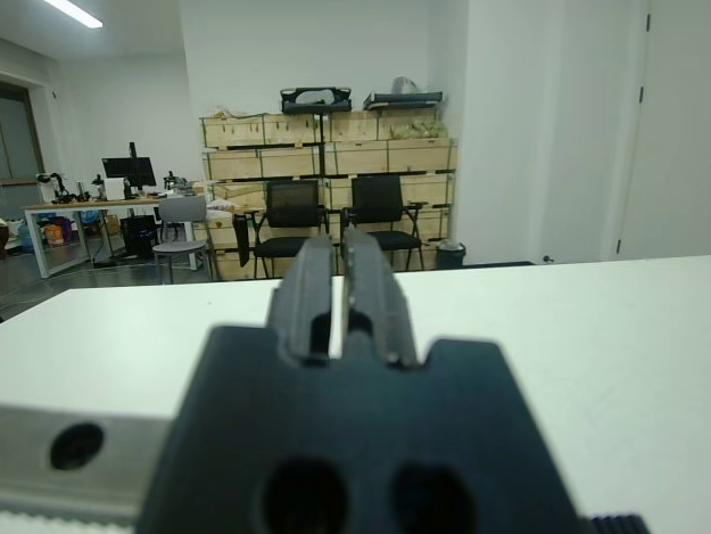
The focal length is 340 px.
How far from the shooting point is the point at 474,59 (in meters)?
2.291

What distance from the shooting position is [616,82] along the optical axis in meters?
2.289

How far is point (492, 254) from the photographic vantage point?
8.785 ft

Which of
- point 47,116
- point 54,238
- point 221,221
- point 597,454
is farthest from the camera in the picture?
point 47,116

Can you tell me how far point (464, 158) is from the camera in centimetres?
248.3

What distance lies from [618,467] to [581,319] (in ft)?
0.828

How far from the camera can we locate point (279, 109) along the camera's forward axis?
276.9cm

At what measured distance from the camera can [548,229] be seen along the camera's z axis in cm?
258.7

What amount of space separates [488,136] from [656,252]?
1272 millimetres

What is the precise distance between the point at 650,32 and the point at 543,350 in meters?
2.814

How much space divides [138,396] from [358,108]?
291.2 centimetres

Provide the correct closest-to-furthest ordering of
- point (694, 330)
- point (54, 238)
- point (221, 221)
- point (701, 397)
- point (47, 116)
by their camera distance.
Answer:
point (701, 397) → point (694, 330) → point (221, 221) → point (54, 238) → point (47, 116)

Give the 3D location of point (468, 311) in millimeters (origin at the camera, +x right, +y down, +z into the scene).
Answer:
(155, 62, 477)

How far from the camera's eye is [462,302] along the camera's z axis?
1.661 ft

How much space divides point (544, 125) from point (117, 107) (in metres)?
4.310

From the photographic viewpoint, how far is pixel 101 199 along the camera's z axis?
2738 mm

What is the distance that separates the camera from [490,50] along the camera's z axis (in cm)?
227.8

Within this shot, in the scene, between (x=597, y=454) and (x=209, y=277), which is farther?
(x=209, y=277)

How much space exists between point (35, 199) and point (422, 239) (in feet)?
15.050

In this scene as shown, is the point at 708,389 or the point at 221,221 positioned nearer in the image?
the point at 708,389

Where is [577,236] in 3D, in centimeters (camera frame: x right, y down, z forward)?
(162.5, -22.5, 258.0)

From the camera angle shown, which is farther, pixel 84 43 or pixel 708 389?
pixel 84 43

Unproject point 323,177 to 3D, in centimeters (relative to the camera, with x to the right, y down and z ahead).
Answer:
(-25.9, -72.6, 270.4)
